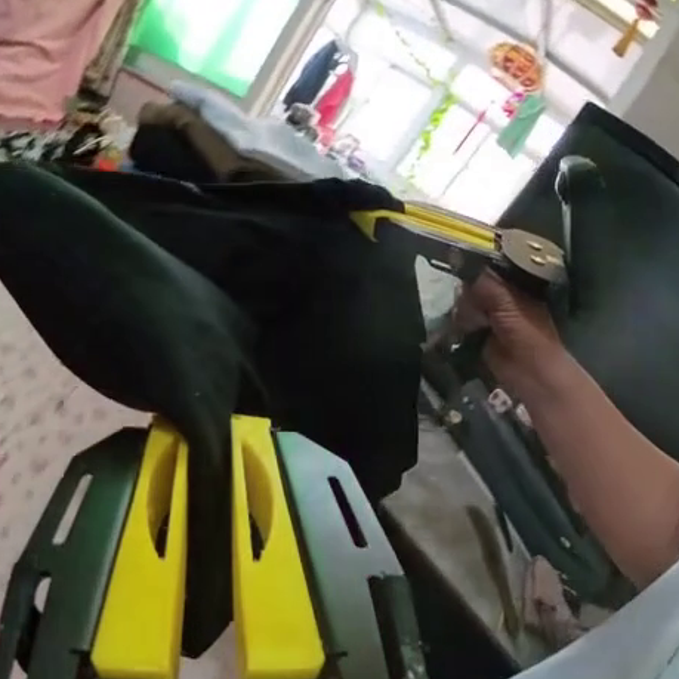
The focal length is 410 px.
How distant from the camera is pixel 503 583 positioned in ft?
1.956

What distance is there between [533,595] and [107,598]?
0.795m

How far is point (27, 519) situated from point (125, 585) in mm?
314

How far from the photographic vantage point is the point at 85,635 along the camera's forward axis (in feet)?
0.152

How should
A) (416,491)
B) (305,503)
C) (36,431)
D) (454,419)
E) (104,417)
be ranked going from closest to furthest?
(305,503) → (36,431) → (104,417) → (416,491) → (454,419)

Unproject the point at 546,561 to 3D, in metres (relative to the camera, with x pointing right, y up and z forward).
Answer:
(0.422, -0.386, 0.690)

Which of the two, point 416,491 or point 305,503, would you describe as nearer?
point 305,503

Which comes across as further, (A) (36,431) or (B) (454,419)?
(B) (454,419)

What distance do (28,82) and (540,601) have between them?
2.218 metres

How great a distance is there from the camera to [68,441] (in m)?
0.343

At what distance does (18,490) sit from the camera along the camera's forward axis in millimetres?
270

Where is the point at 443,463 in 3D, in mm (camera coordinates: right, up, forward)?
(193, -211, 727)

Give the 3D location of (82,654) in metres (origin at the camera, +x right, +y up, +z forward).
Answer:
(-0.038, -0.050, 0.044)

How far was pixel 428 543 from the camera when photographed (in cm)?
55.0

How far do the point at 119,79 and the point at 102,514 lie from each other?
6.856 feet

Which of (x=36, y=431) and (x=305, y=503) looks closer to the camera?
(x=305, y=503)

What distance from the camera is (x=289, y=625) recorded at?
0.196ft

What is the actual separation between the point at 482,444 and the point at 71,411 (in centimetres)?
72.1

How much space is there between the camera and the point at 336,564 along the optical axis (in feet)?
0.242

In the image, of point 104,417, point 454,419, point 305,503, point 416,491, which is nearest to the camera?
point 305,503

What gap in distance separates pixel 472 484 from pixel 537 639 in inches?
11.88

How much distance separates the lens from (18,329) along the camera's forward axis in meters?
0.405

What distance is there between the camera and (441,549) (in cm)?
55.9
